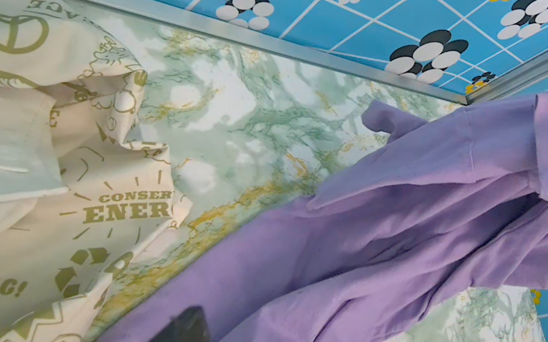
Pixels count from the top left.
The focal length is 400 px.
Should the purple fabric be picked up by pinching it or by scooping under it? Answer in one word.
Pinching

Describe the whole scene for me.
A crumpled purple fabric item lies across a green and white marbled surface with gold-brown veins. On the left is a cream-colored material printed with recycling and peace symbols and lettering. Along the top is a blue surface with white lines and black and white rounded shapes, bordered by a grey metal-looking edge.

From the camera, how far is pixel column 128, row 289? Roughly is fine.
36 centimeters

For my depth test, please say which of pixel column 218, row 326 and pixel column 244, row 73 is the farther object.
pixel column 244, row 73

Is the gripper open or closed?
Can't tell; the gripper isn't clearly visible

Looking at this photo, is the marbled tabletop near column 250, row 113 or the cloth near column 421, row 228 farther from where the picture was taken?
the marbled tabletop

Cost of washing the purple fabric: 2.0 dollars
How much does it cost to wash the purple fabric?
2.0 dollars

